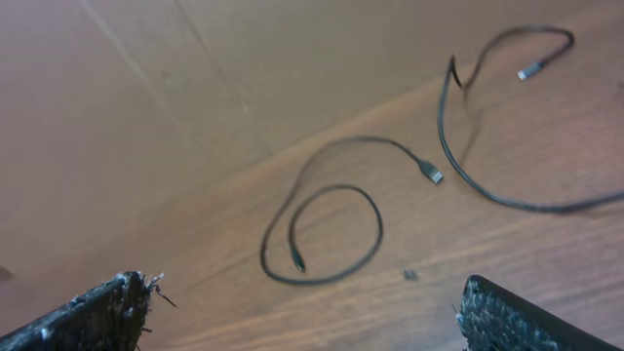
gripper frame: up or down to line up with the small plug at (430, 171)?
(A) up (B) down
B
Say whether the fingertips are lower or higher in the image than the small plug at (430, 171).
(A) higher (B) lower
B
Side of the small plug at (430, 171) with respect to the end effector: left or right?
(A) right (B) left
A
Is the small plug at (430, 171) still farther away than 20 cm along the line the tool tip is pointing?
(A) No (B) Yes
B
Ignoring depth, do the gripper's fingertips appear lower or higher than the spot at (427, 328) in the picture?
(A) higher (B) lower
A
